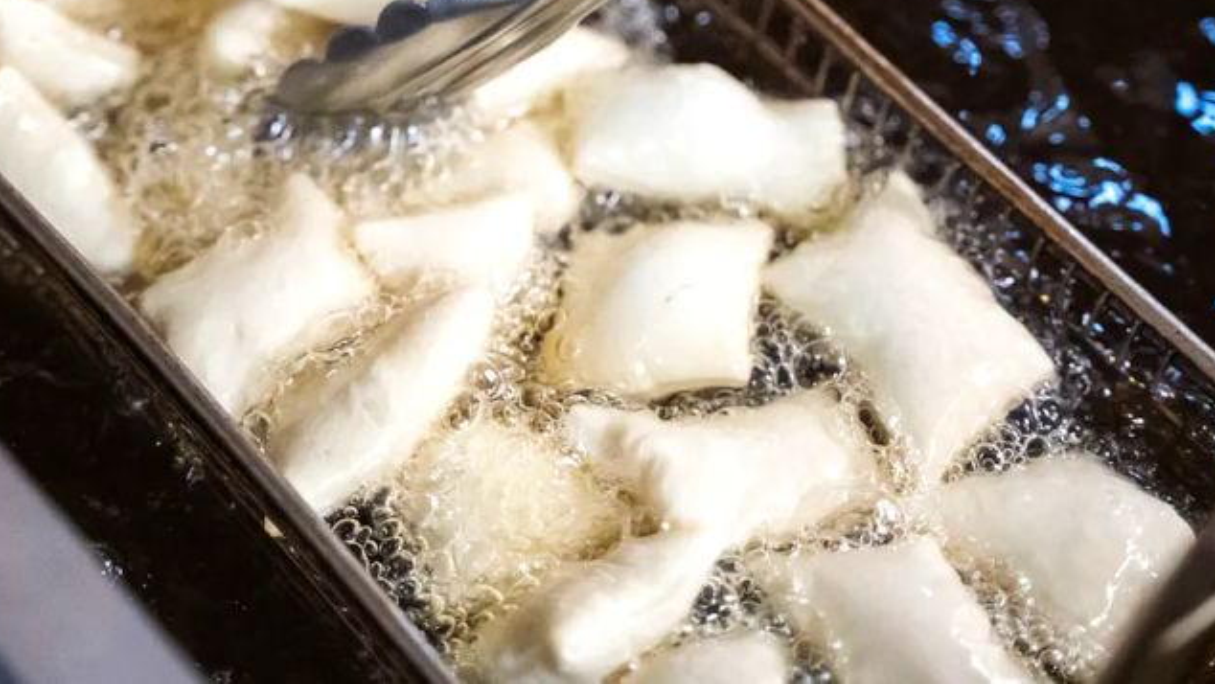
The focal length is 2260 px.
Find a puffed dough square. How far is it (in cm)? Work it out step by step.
Pixel: (915, 326)
Endpoints: (834, 230), (995, 422)
Size in pixels = √((995 − 834)² + (422 − 230)²) = 251 px
True size ≈ 6.3 cm
Depth = focal length × true size / size in pixels = 2260 × 6.3 / 251 = 56.7 cm
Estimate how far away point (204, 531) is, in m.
0.547
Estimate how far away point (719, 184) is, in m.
0.602
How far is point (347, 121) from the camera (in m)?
0.603
